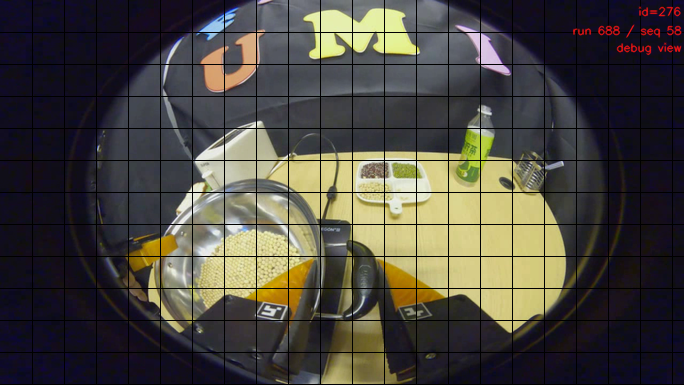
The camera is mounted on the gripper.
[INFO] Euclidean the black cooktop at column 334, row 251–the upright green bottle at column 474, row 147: 35.1 centimetres
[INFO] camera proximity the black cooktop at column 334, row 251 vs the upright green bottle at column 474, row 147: the black cooktop
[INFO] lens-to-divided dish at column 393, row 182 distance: 36.2 centimetres
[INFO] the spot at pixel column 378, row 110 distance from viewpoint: 50.6 centimetres
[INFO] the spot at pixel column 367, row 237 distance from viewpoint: 28.8 centimetres
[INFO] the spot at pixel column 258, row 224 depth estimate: 23.7 centimetres
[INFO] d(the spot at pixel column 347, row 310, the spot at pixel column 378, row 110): 60.1 centimetres
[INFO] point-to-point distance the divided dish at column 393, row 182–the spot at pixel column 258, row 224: 28.2 centimetres
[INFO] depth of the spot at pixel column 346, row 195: 37.3 centimetres
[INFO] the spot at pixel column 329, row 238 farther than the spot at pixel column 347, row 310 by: 13.1 centimetres
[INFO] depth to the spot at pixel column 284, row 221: 21.7 centimetres
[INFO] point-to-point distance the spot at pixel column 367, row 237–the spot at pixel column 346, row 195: 12.4 centimetres
